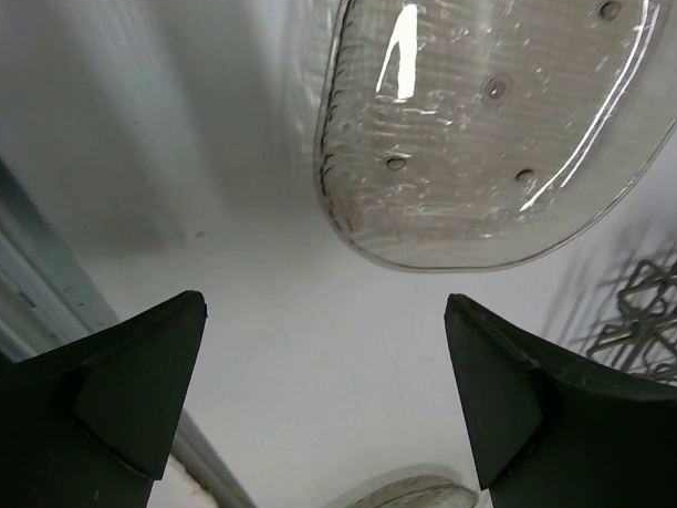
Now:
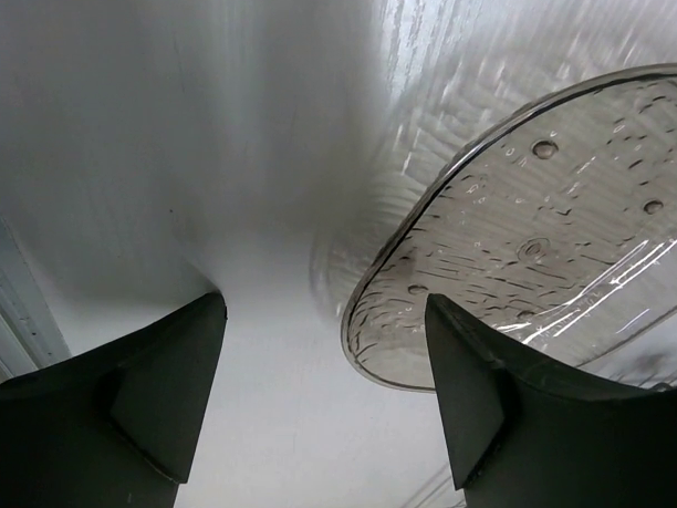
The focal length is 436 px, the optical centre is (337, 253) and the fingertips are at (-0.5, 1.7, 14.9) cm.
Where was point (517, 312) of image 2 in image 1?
[515, 173]
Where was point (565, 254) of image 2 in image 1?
[537, 89]
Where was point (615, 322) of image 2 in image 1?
[631, 160]
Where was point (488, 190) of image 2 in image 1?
[422, 32]
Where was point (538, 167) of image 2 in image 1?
out of view
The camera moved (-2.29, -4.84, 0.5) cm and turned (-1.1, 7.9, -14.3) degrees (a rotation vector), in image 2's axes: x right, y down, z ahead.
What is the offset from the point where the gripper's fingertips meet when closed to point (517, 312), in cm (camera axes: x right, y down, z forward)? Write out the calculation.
In image 1: (515, 173)
Lens distortion: small
With the camera's turn undone = (515, 173) rotated by (1.1, -7.9, 14.3) degrees = (463, 206)
Parallax in y = 206 − 312 = -106 px
Pixels from centre = 206 − 253 = -47 px
Depth = (focal length × move down − pixels from centre × move ahead) ÷ parallax = (436 × (-4.84) − (-47) × 0.5) ÷ (-106) = (-2110.24 − (-23.5)) ÷ (-106) = -2086.74 ÷ (-106) = 19.7 cm
Right of the camera = (x − centre x) × depth ÷ focal length = (517 − 337) × 19.7 ÷ 436 = 8.1 cm
Down from the camera = (y − centre y) × depth ÷ focal length = (312 − 253) × 19.7 ÷ 436 = 2.7 cm
From the fingertips = (right, down, depth) − fingertips = (8.1, 2.7, 19.7) − (-0.5, 1.7, 14.9) = (8.6, 1.0, 4.8) cm
Between the fingers? no
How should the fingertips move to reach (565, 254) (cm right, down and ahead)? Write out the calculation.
In image 1: (537, 89)
Lens distortion: small
With the camera's turn undone = (537, 89) rotated by (1.1, -7.9, 14.3) degrees = (502, 134)
Parallax in y = 134 − 254 = -120 px
Pixels from centre = 134 − 253 = -119 px
Depth = (focal length × move down − pixels from centre × move ahead) ÷ parallax = (436 × (-4.84) − (-119) × 0.5) ÷ (-120) = (-2110.24 − (-59.5)) ÷ (-120) = -2050.74 ÷ (-120) = 17.1 cm
Right of the camera = (x − centre x) × depth ÷ focal length = (565 − 337) × 17.1 ÷ 436 = 8.9 cm
Down from the camera = (y − centre y) × depth ÷ focal length = (254 − 253) × 17.1 ÷ 436 = 0.0 cm
From the fingertips = (right, down, depth) − fingertips = (8.9, 0.0, 17.1) − (-0.5, 1.7, 14.9) = (9.4, -1.7, 2.2) cm
Between the fingers? no
